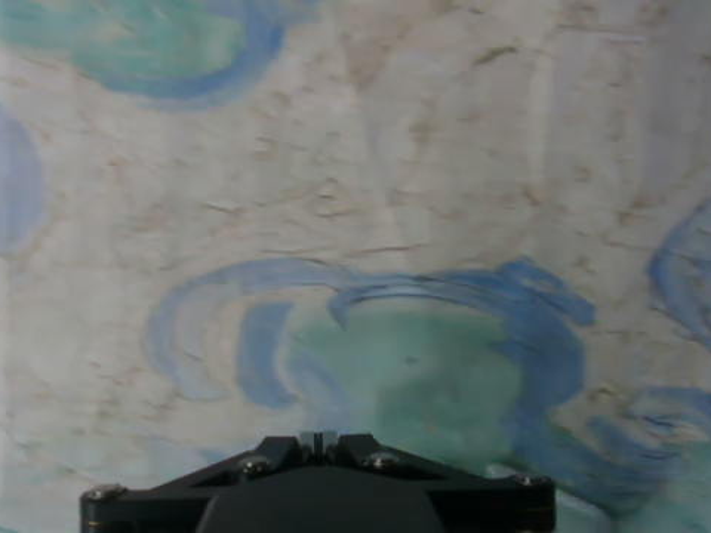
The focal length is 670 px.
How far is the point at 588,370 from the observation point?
291 millimetres

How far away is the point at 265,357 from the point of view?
29.2 centimetres

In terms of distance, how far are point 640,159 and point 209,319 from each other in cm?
19.3

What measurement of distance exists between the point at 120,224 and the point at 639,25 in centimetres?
22.9

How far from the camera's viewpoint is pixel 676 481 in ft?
0.972

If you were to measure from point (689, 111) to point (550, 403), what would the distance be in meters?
0.133

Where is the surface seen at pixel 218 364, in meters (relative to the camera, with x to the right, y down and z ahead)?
(-0.060, 0.043, 0.292)

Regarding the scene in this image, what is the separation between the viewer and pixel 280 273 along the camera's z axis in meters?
0.287

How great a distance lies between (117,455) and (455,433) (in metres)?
0.150

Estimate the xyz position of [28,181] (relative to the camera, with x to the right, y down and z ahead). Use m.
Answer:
(-0.140, -0.037, 0.283)

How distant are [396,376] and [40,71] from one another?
0.653 feet

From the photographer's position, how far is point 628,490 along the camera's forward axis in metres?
0.297

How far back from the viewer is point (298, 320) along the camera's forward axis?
28.9 centimetres

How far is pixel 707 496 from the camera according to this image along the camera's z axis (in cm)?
29.7

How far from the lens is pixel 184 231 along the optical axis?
11.24 inches

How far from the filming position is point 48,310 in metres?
0.290

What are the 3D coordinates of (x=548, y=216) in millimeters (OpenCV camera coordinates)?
(81, -21, 283)

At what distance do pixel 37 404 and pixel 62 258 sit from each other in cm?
6.7
